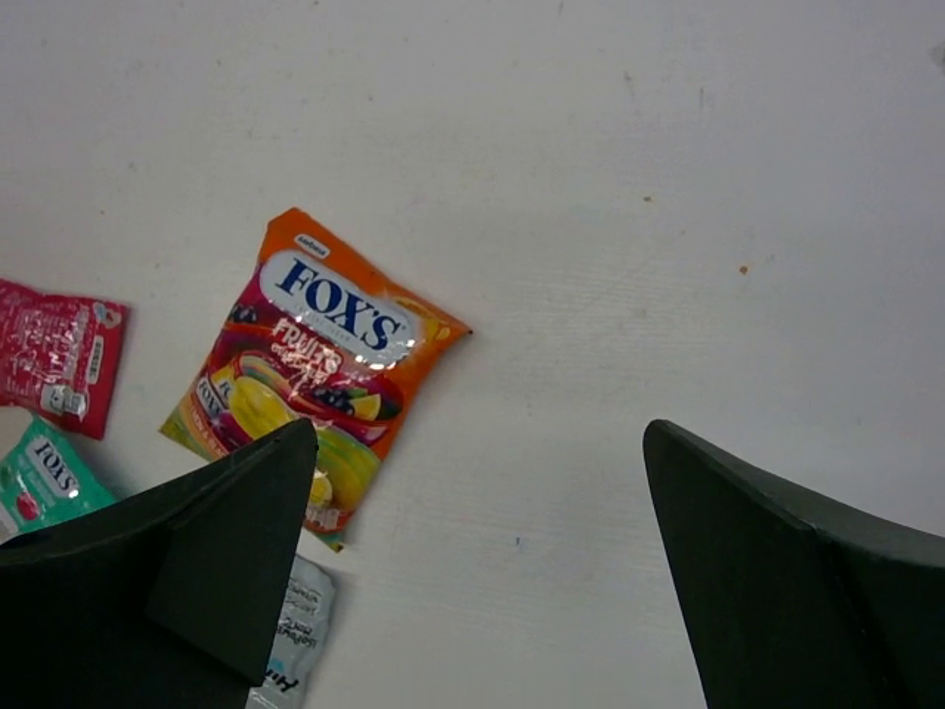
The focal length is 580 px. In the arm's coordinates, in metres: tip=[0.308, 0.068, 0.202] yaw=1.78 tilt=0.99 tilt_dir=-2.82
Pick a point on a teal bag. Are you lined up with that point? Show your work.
Teal bag: at (47, 486)
Where the gripper would land if lowered vertically: (536, 428)
Gap right in the picture: about -0.302 m
Gap up in the picture: about -0.037 m
Picture right, in the arm's axes = (cos(yaw), sin(yaw)) = (cos(1.78), sin(1.78)) = (-0.208, 0.978)
Picture up, in the arm's axes = (-sin(yaw), cos(yaw)) = (-0.978, -0.208)
Move = gap right * picture right + gap up * picture up = -0.302 * (-0.208, 0.978) + (-0.037) * (-0.978, -0.208) = (0.099, -0.288) m
New position = tip + move = (0.308, 0.068) + (0.099, -0.288) = (0.407, -0.220) m
Distance to move = sqrt(0.099^2 + (-0.288)^2) = 0.305 m
Lined up (within 0.02 m)? 0.305 >= 0.02, so no
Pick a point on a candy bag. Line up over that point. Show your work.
Candy bag: at (61, 340)
Where the gripper would land if lowered vertically: (536, 428)
Gap right in the picture: about -0.307 m
Gap up in the picture: about 0.056 m
Picture right, in the arm's axes = (cos(yaw), sin(yaw)) = (cos(1.78), sin(1.78)) = (-0.208, 0.978)
Picture up, in the arm's axes = (-sin(yaw), cos(yaw)) = (-0.978, -0.208)
Move = gap right * picture right + gap up * picture up = -0.307 * (-0.208, 0.978) + 0.056 * (-0.978, -0.208) = (0.009, -0.312) m
New position = tip + move = (0.308, 0.068) + (0.009, -0.312) = (0.317, -0.244) m
Distance to move = sqrt(0.009^2 + (-0.312)^2) = 0.312 m
Lined up to begin with (within 0.02 m)? 0.312 >= 0.02, so no
